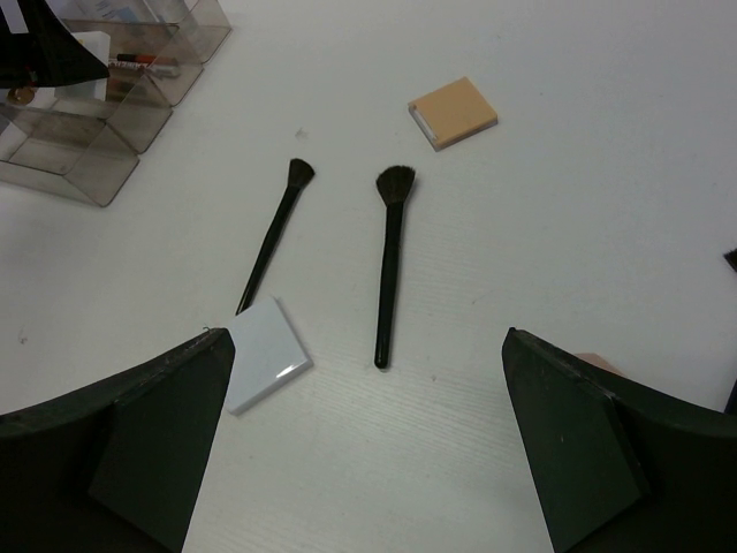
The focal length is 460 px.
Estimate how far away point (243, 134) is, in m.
0.516
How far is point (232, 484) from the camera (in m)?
0.338
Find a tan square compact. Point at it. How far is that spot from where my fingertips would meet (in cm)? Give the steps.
Where the fingertips would meet: pixel (364, 338), depth ≈ 14.9 cm
Tan square compact: pixel (451, 112), depth ≈ 44.4 cm
Forward = object depth − fingertip depth = 44.4 − 14.9 = 29.5 cm
Right of the fingertips ≈ 8.6 cm
Down from the fingertips ≈ -18.0 cm
Straight-line distance = √(forward² + right² + down²) = √(29.5² + 8.6² + (-18.0)²) = 35.6 cm
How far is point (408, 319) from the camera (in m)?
0.365
